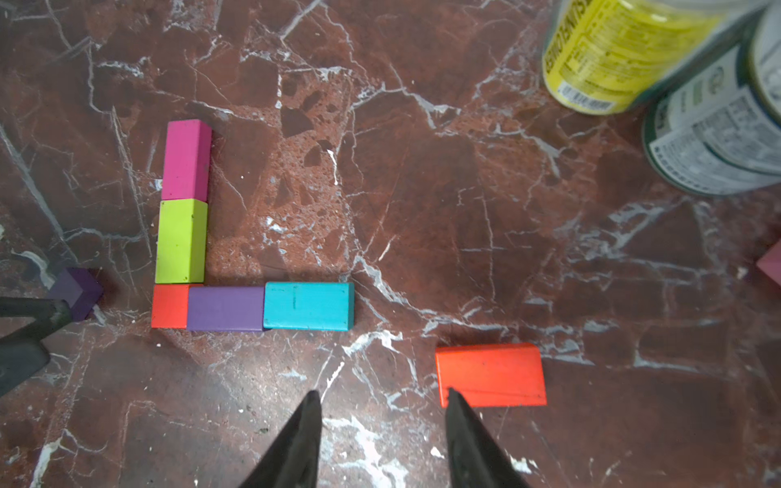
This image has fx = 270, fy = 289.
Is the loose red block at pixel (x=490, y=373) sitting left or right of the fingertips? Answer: right
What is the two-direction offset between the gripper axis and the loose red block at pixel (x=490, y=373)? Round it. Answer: 2 in to the right / 2 in down
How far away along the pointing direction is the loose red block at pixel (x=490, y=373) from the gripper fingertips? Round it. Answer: 2 in
